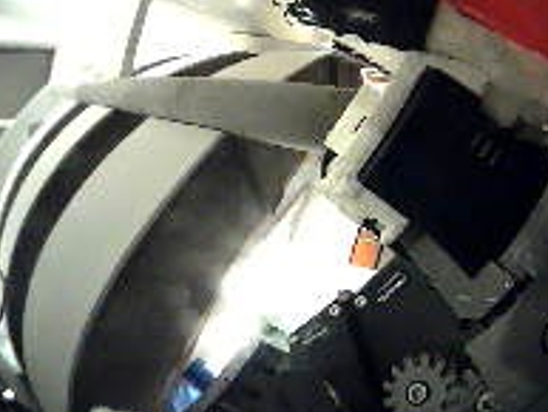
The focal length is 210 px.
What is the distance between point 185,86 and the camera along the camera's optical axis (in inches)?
85.31

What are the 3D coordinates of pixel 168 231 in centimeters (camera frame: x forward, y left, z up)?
(191.1, 95.0, -26.6)

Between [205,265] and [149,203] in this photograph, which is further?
[205,265]

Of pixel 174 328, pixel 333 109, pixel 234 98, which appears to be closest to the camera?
pixel 333 109

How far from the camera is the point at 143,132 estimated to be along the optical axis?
2472 millimetres

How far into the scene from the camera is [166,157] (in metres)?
2.088

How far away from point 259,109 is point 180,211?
3.928 feet

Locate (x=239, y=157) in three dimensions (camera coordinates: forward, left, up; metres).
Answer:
(2.419, 0.395, 0.538)

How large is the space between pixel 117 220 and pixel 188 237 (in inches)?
27.78

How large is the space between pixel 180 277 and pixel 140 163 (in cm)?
127.7

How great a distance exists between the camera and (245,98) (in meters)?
1.872

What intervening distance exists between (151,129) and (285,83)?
6.145ft

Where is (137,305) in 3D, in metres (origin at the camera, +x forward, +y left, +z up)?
(1.824, 1.265, -1.005)

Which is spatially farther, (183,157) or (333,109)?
(183,157)

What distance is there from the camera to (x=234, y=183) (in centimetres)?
250.3

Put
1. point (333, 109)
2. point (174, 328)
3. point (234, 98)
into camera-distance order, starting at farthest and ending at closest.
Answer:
point (174, 328), point (234, 98), point (333, 109)

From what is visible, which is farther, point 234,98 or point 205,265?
point 205,265

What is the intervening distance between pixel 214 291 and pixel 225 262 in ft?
1.484

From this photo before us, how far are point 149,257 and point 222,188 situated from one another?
1027mm

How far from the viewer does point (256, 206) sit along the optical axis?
122.50 inches

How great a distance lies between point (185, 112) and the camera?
2.247 m

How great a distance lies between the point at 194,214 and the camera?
83.93 inches

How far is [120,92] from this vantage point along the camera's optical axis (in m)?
2.713
